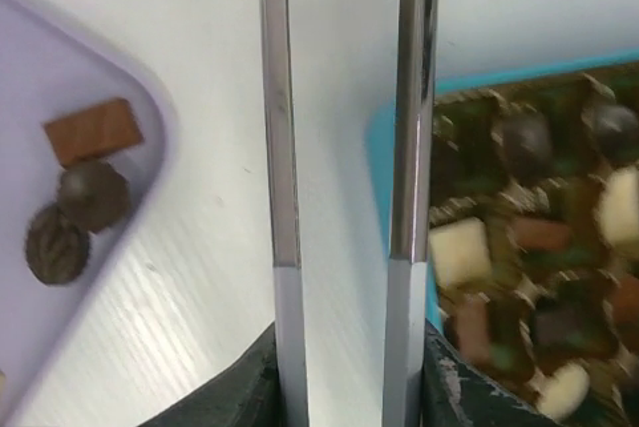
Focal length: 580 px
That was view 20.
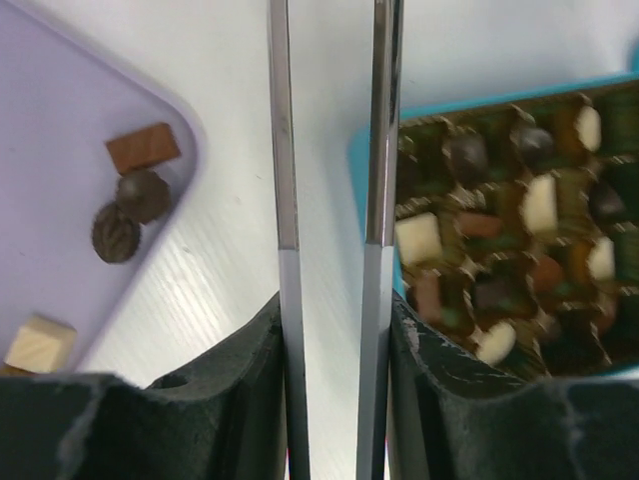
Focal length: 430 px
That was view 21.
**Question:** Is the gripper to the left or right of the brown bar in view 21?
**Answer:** right

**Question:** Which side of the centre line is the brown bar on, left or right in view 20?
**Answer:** left

